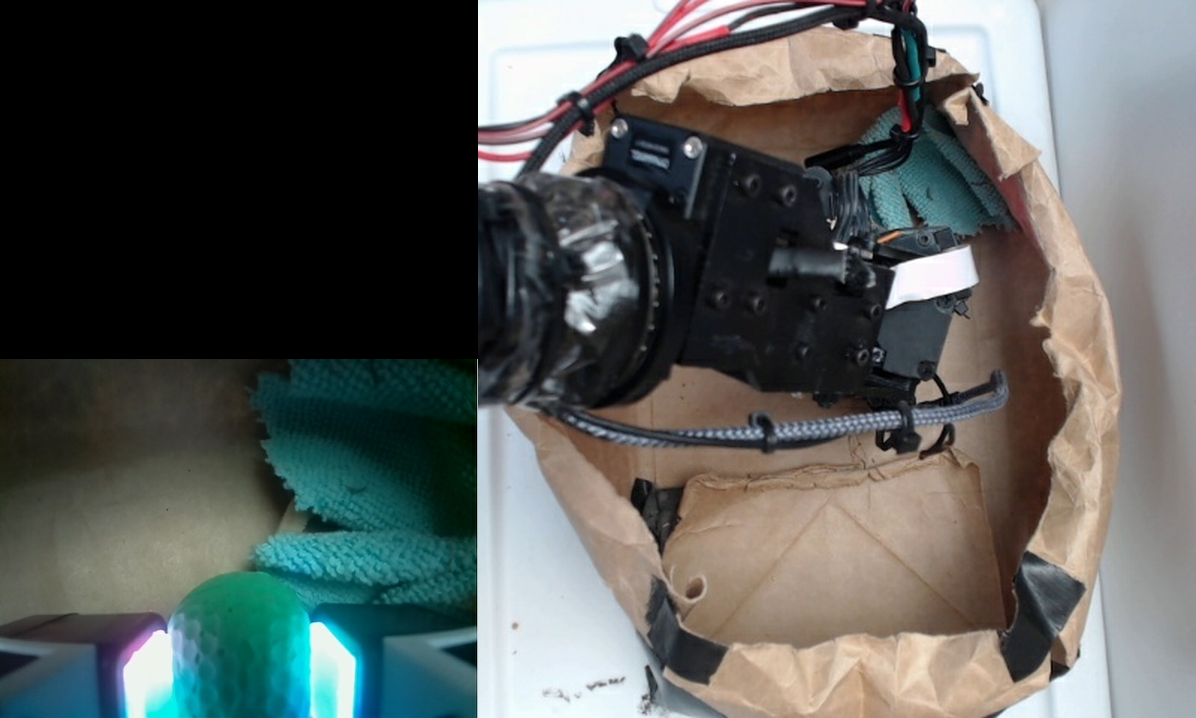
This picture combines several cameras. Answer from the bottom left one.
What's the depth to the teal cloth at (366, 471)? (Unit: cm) about 6.6 centimetres
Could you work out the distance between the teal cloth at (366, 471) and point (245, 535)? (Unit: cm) about 4.0 centimetres
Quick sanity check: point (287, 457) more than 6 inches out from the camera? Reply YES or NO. NO
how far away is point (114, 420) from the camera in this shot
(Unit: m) about 0.069 metres
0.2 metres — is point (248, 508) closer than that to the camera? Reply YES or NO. YES
